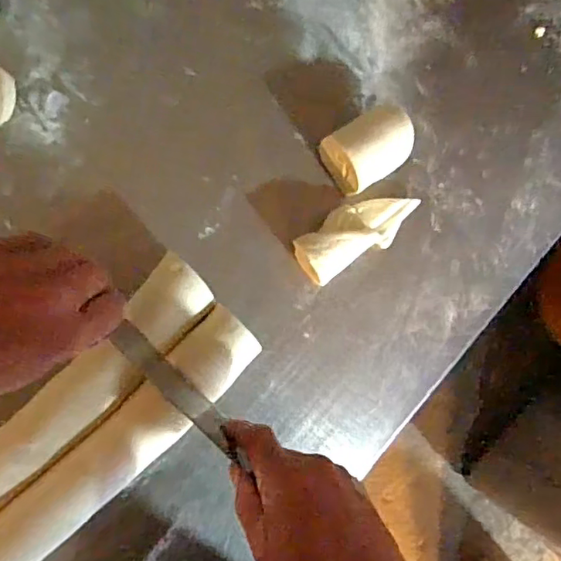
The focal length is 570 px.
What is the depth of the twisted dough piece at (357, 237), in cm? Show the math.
Opposite edges: (301, 268), (418, 198)
Actual span ≈ 11.4 cm
Span in the image = sqrt((418 - 301)^2 + (268 - 198)^2) = 136 px
Distance = focal length * actual span / span in the image = 570 * 11.4 / 136 = 47.8 cm
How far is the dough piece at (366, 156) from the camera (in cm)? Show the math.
Opposite edges: (329, 173), (411, 120)
Actual span ≈ 8.2 cm
Span in the image = sqrt((411 - 329)^2 + (173 - 120)^2) = 98 px
Distance = focal length * actual span / span in the image = 570 * 8.2 / 98 = 47.7 cm
